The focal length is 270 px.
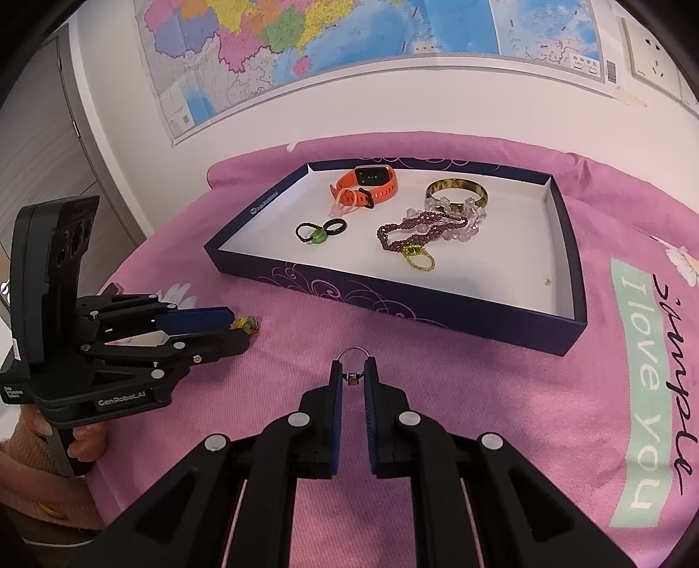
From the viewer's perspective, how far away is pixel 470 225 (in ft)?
0.620

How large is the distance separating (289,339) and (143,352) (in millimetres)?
93

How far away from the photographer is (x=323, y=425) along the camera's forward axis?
0.264ft

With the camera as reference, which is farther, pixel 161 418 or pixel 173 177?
pixel 173 177

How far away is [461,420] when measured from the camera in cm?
11.2

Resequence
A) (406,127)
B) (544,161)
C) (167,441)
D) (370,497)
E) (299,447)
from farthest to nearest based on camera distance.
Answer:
(406,127) → (544,161) → (167,441) → (370,497) → (299,447)

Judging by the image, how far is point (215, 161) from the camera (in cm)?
52.7

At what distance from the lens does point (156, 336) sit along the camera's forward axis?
19.9cm

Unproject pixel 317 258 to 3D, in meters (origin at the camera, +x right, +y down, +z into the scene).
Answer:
(-0.028, -0.037, 0.219)

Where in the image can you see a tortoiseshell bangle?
(457, 192)

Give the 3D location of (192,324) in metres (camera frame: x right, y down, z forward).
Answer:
(-0.114, 0.016, 0.168)

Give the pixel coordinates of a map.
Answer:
[349, 52]

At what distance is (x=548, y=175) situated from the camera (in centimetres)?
18.6

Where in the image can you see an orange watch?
(371, 184)

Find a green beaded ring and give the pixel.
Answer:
[246, 324]

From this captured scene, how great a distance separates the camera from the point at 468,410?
11.4 centimetres

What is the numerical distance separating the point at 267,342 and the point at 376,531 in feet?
0.434

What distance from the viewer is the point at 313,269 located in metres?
0.164

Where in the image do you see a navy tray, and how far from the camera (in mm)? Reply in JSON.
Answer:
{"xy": [437, 301], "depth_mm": 133}

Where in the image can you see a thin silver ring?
[355,356]

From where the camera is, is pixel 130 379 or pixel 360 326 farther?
pixel 360 326

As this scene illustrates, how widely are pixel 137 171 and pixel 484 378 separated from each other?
1306 mm

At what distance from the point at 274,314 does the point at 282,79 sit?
39.0 cm
